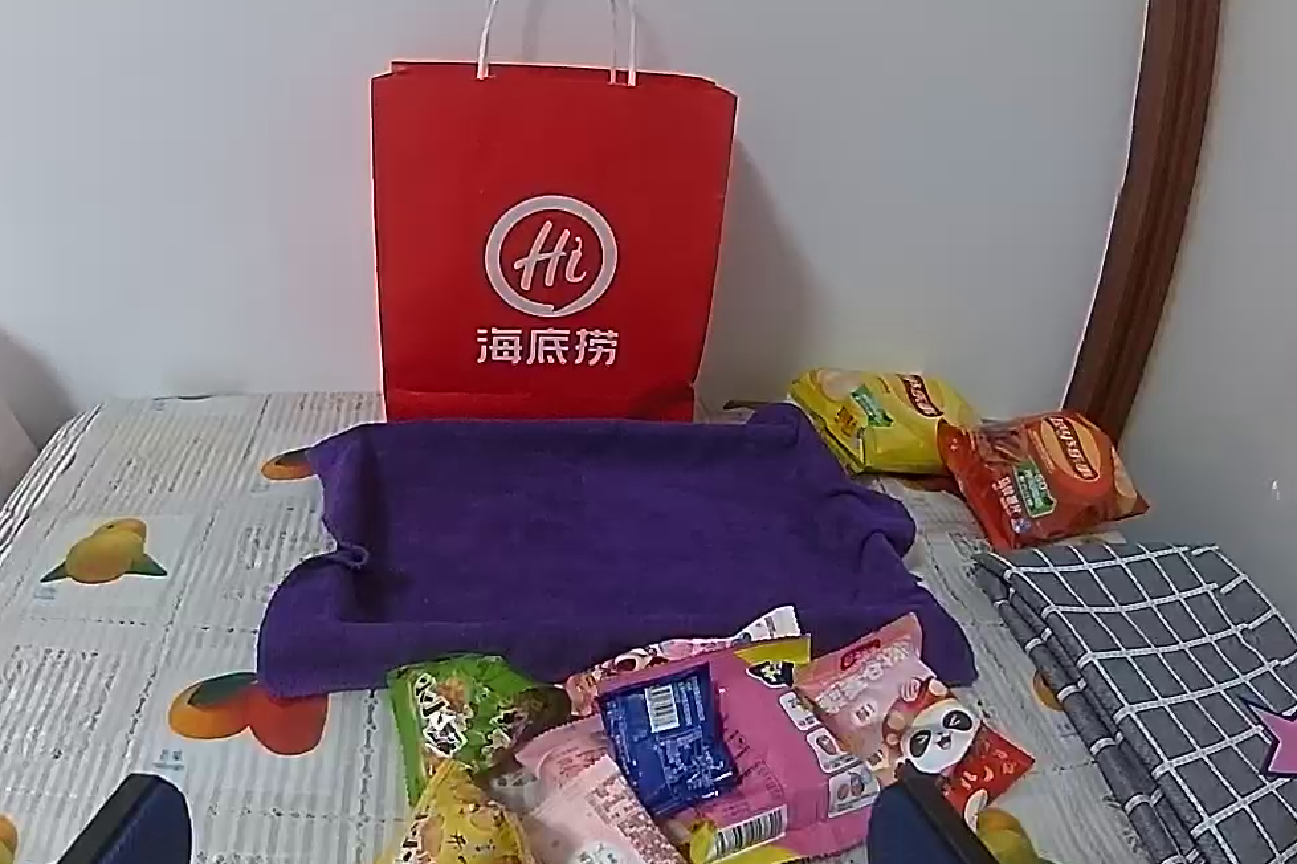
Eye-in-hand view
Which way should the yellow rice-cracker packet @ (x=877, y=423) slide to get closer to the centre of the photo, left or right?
left
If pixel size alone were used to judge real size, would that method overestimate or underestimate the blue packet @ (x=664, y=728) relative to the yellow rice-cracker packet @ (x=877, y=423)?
overestimate
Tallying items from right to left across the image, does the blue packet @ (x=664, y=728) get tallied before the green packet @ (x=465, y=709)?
yes
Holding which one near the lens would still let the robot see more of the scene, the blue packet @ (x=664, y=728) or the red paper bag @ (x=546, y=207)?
the blue packet
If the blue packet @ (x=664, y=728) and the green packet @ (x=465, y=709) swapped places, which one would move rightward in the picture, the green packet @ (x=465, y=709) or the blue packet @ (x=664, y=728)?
the green packet
